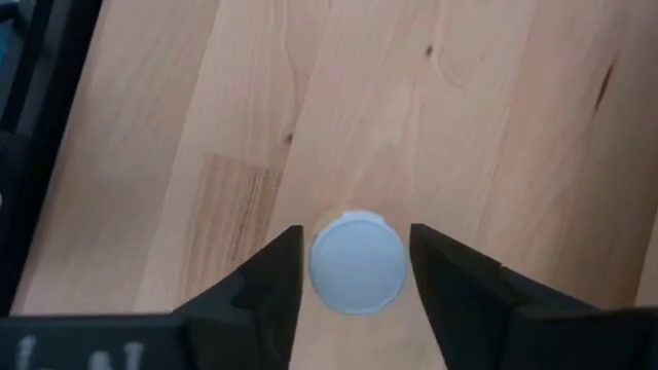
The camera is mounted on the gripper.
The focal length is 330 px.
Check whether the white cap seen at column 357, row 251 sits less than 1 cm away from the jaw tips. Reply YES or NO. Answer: NO
